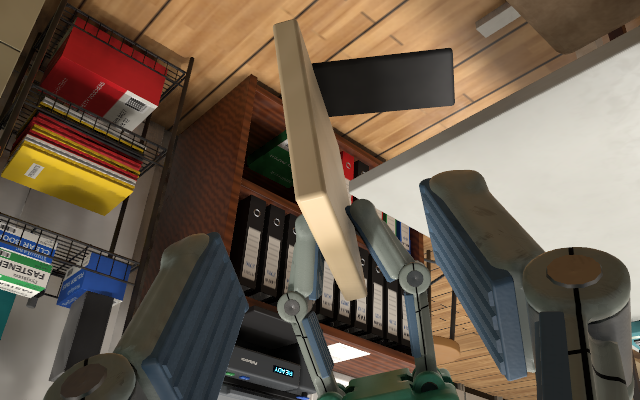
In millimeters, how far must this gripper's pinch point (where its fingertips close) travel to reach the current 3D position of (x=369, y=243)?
150

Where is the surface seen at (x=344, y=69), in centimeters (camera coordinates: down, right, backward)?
(-6.5, 1.2, -28.6)

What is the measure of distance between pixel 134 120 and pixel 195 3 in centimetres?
41.7

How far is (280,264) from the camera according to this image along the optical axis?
5.901ft

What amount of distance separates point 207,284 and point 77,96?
5.938 ft

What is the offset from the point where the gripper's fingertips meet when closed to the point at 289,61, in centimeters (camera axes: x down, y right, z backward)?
(-7.5, -1.6, -12.3)

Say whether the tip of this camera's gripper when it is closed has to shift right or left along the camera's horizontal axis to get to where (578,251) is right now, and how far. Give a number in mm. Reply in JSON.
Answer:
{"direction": "right", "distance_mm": 38}

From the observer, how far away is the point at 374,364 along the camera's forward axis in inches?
78.70

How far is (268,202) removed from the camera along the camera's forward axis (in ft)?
6.000

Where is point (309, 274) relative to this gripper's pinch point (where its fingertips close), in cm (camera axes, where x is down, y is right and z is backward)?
(2.0, -0.7, -15.0)

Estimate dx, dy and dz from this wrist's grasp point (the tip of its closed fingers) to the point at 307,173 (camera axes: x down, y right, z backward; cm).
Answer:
(-2.5, -0.7, -8.9)

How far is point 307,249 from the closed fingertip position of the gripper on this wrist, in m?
0.151

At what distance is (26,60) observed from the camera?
5.834ft

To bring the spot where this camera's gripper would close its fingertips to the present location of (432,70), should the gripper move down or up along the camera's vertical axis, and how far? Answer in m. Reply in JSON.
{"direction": "up", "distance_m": 0.079}

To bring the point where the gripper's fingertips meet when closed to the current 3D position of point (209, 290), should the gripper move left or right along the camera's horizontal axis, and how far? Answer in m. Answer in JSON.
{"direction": "left", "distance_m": 0.026}

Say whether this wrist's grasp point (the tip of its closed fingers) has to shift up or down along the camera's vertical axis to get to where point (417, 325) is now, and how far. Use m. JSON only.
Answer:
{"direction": "down", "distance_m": 0.044}

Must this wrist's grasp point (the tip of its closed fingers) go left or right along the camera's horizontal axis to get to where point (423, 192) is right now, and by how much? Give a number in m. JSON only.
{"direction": "right", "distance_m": 0.020}

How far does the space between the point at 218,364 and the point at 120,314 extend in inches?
73.75

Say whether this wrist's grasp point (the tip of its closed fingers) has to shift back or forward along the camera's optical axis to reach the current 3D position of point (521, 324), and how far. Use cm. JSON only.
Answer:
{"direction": "back", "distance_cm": 3.0}

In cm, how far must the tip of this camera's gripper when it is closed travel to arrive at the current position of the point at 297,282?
15.4
